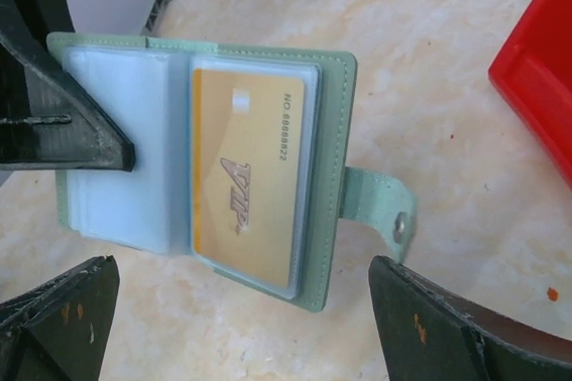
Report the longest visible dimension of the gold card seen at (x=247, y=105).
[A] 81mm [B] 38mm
A

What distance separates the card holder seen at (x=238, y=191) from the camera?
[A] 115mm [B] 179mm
B

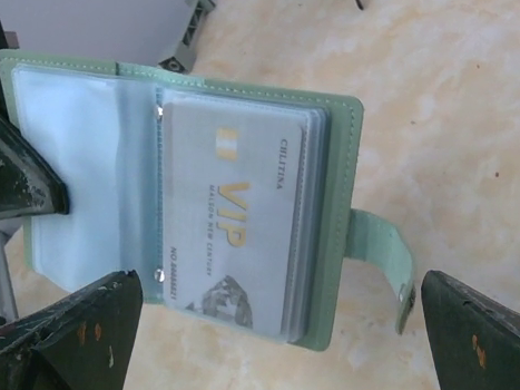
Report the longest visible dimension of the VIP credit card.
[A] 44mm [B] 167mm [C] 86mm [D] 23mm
C

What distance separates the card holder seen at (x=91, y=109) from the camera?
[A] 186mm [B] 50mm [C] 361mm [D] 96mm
A

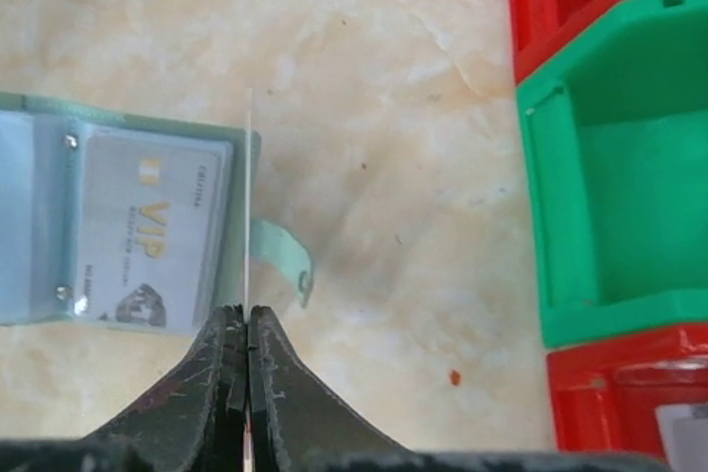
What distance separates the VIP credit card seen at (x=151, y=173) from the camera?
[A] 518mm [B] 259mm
B

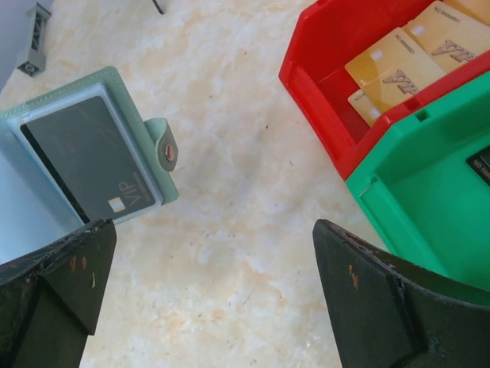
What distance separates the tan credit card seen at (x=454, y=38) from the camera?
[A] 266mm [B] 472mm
A

